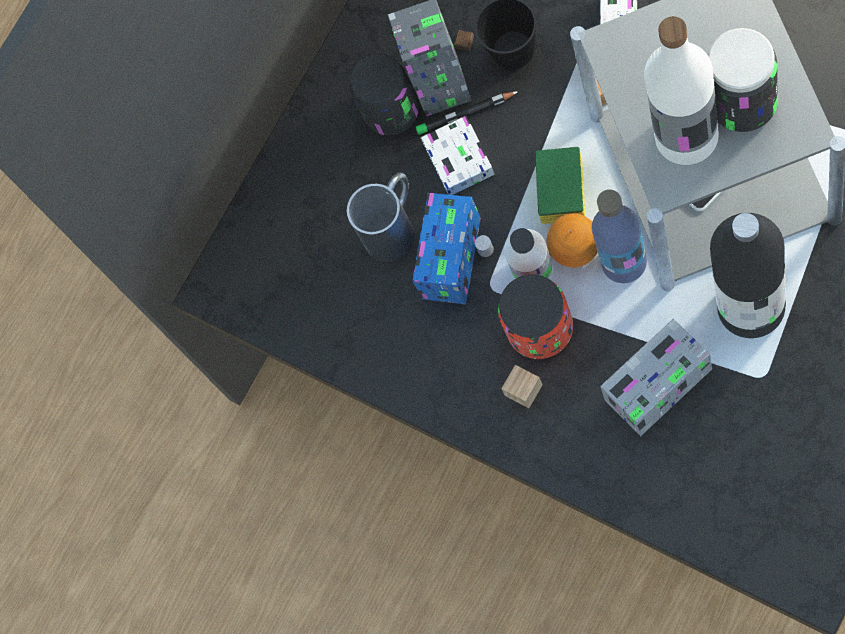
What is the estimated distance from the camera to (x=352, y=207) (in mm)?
2747

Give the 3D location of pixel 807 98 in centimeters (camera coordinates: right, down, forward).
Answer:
(46.0, -26.0, 250.8)

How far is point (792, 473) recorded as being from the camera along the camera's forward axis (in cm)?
264.6

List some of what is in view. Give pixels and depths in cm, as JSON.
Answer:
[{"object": "box", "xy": [446, 248], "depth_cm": 272.6}, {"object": "marker", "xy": [463, 113], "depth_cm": 285.5}]

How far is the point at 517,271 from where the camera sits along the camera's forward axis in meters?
2.712

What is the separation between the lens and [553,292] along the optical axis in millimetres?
2660

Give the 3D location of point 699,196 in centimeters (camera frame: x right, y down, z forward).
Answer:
(32.9, -14.3, 249.4)

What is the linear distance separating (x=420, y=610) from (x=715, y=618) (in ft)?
1.516

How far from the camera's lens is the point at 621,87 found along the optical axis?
2552mm

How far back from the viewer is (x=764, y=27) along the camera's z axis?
2544mm

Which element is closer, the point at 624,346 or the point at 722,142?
the point at 722,142

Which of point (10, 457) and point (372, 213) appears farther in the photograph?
point (10, 457)

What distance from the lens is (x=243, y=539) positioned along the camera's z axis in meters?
3.393

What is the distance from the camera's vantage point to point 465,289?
2772 millimetres

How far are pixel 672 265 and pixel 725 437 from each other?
239mm

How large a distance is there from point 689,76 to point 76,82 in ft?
2.403

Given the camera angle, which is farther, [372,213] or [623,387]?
[372,213]

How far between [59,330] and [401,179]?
1.008m
